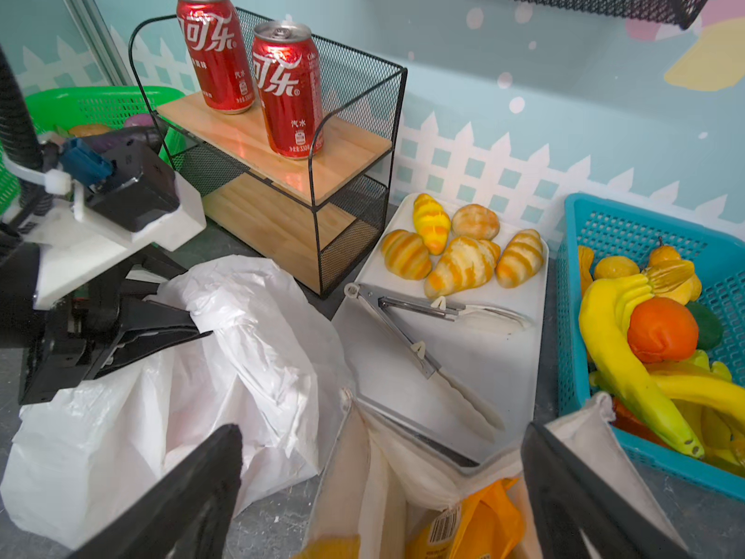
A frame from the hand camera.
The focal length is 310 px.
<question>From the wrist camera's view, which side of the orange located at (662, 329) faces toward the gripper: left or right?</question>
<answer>Left.</answer>
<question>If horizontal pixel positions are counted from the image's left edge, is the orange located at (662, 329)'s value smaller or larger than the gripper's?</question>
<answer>Larger.</answer>
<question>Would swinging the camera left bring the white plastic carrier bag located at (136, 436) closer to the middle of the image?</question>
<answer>Yes.</answer>
